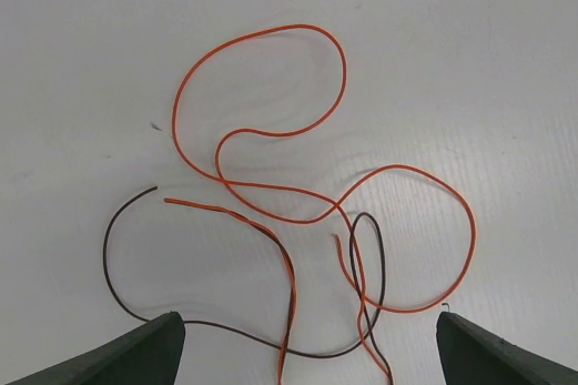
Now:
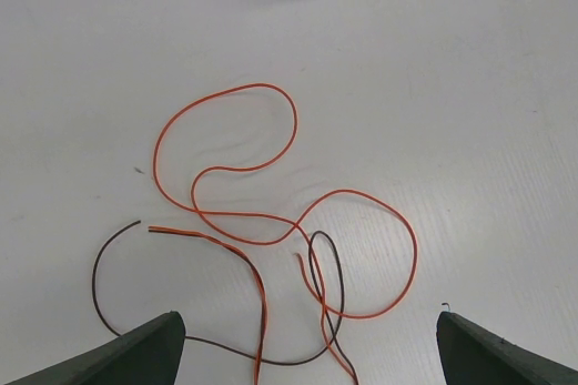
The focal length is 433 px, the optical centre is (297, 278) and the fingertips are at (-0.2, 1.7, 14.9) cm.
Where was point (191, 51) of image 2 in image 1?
out of view
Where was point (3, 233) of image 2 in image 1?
[6, 193]
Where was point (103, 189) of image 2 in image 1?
[115, 147]
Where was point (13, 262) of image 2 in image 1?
[18, 226]
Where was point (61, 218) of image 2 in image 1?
[68, 179]
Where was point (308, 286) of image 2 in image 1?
[345, 273]
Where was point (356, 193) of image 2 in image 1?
[410, 169]
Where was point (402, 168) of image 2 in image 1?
[468, 138]
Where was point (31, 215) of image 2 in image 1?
[35, 174]
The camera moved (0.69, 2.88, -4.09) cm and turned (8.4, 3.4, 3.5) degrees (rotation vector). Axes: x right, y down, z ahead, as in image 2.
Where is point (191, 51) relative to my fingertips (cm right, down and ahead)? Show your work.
In image 1: out of view, so can't triangulate
Estimated depth: about 29.9 cm
Right of the camera: about -7.3 cm
Down from the camera: about -15.9 cm
From the fingertips = (right, down, depth) - fingertips = (-7.3, -15.9, 29.9) - (-0.2, 1.7, 14.9) = (-7.1, -17.6, 15.0) cm
Between the fingers? no
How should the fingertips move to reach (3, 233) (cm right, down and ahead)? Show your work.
In image 1: (6, 193)
Lens distortion: small
Corrected for the turn = (6, 193) rotated by (-8.4, -3.4, -3.5) degrees = (-31, 274)
Parallax in y = 274 - 233 = 41 px
Pixels from centre = 274 - 278 = -4 px
Depth = (focal length * move down - pixels from centre * move ahead) / parallax = (433 * 2.88 - (-4) * (-4.09)) / 41 = (1247.04 - 16.36) / 41 = 1230.68 / 41 = 30.0 cm
Right of the camera: about -20.2 cm
Down from the camera: about -3.2 cm
From the fingertips = (right, down, depth) - fingertips = (-20.2, -3.2, 30.0) - (-0.2, 1.7, 14.9) = (-20.0, -4.9, 15.1) cm
Between the fingers? no
